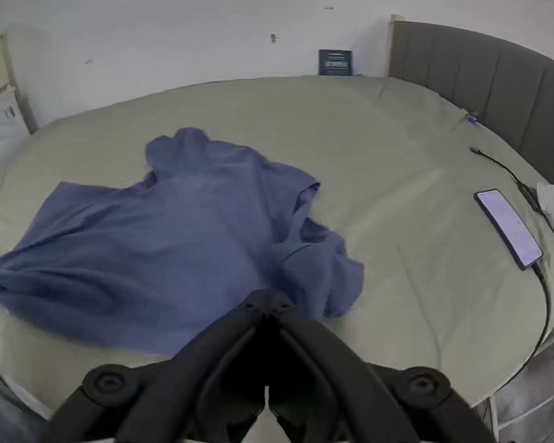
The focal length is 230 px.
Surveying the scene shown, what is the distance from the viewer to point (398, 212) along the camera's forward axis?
289 millimetres

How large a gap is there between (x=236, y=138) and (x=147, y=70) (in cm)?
88.0

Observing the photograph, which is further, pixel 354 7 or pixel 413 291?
pixel 354 7

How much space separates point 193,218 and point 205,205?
22 mm

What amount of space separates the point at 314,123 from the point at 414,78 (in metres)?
0.66

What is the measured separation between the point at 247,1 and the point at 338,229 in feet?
3.48

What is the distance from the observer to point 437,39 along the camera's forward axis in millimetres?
498

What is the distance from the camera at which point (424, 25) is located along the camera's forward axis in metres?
0.53

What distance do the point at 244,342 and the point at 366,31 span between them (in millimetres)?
1292

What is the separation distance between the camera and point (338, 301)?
0.19 metres

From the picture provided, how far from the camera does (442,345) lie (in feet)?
0.56

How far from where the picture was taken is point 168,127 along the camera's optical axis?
19.62 inches

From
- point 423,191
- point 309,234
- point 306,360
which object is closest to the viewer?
point 306,360

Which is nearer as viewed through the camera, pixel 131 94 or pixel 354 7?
pixel 354 7

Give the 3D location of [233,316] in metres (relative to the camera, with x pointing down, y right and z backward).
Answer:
(0.039, -0.018, -0.088)

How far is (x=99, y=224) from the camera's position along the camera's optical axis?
24.7cm

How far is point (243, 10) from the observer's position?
69.9 cm

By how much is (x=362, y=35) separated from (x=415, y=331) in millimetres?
1230

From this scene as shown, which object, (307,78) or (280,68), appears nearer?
(307,78)

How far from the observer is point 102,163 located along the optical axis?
0.40m

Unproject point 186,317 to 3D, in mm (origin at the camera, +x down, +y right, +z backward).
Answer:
(89, -81, -187)

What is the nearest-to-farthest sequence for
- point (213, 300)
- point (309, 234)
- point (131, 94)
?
point (213, 300) < point (309, 234) < point (131, 94)

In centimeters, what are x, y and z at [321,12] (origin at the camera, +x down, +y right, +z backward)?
(-95.2, 22.0, -72.9)
